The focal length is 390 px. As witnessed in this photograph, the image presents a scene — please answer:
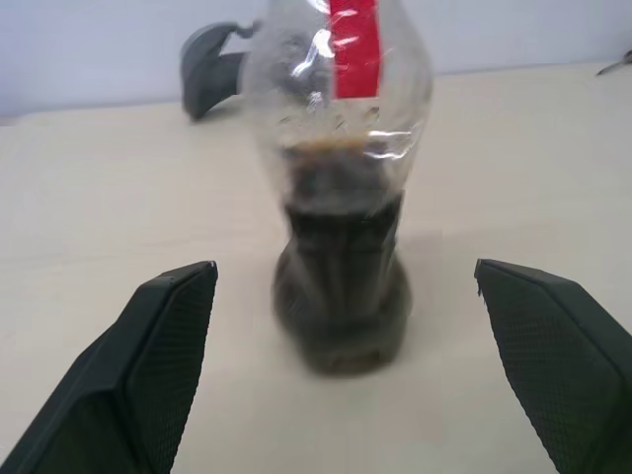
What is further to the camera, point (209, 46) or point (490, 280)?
point (209, 46)

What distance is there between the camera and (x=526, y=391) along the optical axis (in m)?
0.080

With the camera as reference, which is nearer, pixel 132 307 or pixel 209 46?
pixel 132 307

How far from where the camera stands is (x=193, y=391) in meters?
0.080

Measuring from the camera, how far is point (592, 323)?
0.065 metres

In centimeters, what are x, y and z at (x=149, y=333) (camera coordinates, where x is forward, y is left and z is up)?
(6.5, 2.8, -1.5)

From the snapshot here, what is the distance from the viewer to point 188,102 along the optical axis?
1.433 feet

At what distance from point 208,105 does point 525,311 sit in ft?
1.411

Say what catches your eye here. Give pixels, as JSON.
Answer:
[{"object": "drink", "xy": [341, 268]}]

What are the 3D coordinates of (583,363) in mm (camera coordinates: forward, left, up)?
(63, -44, -20)

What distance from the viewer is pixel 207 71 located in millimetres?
415

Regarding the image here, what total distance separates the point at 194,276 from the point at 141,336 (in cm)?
2.5

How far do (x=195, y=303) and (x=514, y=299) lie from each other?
7.0 centimetres

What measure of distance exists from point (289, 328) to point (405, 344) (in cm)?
4.9

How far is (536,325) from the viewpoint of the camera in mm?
75

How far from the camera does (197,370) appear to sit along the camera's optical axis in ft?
0.272

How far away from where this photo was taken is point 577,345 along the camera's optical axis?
0.212ft
